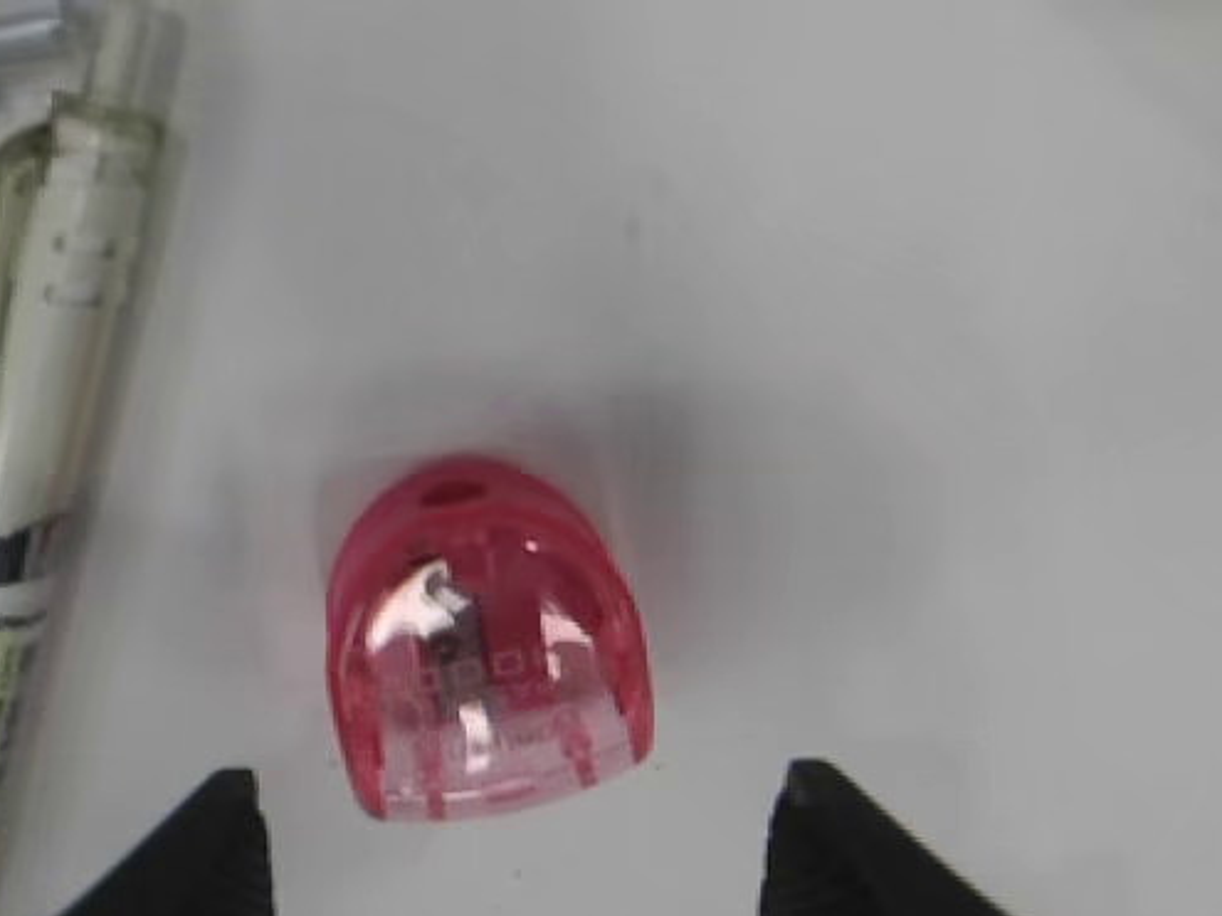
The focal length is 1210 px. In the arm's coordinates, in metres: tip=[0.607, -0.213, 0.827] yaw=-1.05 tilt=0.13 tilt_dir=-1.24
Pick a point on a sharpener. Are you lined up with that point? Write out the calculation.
Sharpener: pixel (492, 643)
Where the gripper would land: (489, 695)
Offset right in the image ≈ 0.000 m
Offset up in the image ≈ 0.007 m
Image right, in the arm's axes = (cos(yaw), sin(yaw)) = (cos(-1.05), sin(-1.05)) = (0.498, -0.867)
Image up, in the arm's axes = (-sin(yaw), cos(yaw)) = (0.867, 0.498)
Move = offset right · image right + offset up · image up = 0.000 · (0.498, -0.867) + 0.007 · (0.867, 0.498) = (0.006, 0.003) m
Target = tip + move = (0.607, -0.213) + (0.006, 0.003) = (0.613, -0.210) m
Distance to move = √(0.006² + 0.003²) = 0.007 m
Lined up (within 0.02 m)? 0.007 < 0.02, so yes
